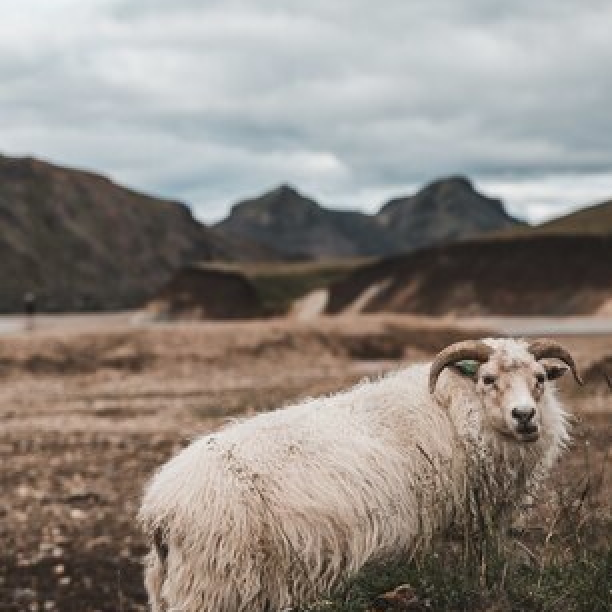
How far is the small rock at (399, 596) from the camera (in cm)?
770.7
